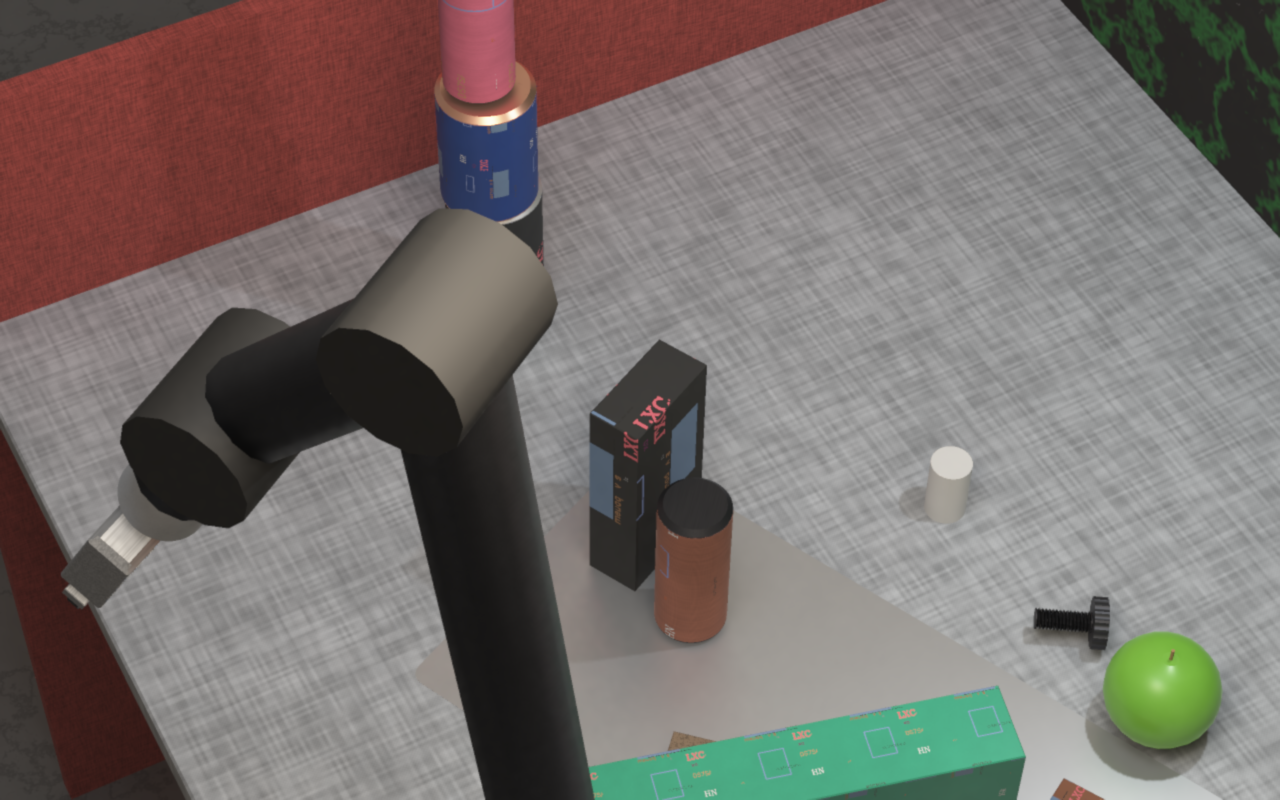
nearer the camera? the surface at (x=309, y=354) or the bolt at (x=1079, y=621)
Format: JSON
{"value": "surface at (x=309, y=354)"}

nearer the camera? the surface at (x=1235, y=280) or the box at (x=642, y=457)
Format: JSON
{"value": "box at (x=642, y=457)"}

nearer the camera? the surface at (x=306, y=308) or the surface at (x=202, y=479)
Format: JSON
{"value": "surface at (x=202, y=479)"}

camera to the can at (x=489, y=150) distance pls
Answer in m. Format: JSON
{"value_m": 2.03}

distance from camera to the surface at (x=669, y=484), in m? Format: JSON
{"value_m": 2.02}

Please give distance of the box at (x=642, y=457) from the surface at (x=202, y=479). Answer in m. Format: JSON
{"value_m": 0.60}

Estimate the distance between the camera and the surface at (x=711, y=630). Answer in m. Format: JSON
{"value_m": 2.02}

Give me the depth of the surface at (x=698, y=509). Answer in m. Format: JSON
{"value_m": 1.94}

